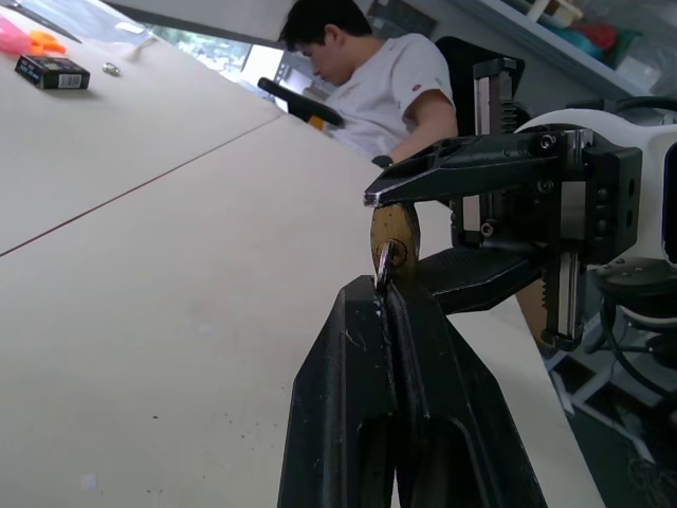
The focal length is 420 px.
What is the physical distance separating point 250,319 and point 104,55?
413 millimetres

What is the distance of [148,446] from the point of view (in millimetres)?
166

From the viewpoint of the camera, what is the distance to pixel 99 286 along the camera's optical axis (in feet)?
0.713

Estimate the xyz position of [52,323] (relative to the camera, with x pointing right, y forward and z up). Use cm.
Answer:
(-13.1, 18.8, -3.1)

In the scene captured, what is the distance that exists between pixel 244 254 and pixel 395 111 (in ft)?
2.509

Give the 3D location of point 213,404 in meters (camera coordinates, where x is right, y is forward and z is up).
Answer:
(-0.059, 0.194, -0.070)

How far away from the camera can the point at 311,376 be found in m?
0.066

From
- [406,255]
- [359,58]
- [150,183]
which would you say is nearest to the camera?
[406,255]

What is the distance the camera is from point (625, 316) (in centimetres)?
29.0

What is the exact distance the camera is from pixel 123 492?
148 mm

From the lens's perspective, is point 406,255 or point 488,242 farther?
point 488,242

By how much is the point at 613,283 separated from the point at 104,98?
44.8cm

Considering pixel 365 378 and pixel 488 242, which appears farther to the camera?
pixel 488 242

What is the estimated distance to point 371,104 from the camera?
97.0 centimetres

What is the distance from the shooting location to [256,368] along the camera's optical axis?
0.733 feet

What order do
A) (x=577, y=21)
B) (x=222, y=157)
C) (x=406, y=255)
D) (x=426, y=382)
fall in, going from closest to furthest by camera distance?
(x=426, y=382)
(x=406, y=255)
(x=222, y=157)
(x=577, y=21)

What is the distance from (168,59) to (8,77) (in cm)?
27.7

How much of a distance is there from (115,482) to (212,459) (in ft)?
0.120

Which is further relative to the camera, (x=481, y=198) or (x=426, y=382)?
(x=481, y=198)

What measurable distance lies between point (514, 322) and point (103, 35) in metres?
0.606

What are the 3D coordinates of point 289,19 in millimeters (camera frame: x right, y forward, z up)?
(-122, 1016, 581)

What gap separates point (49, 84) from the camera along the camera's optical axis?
0.352 meters

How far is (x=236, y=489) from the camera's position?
167mm
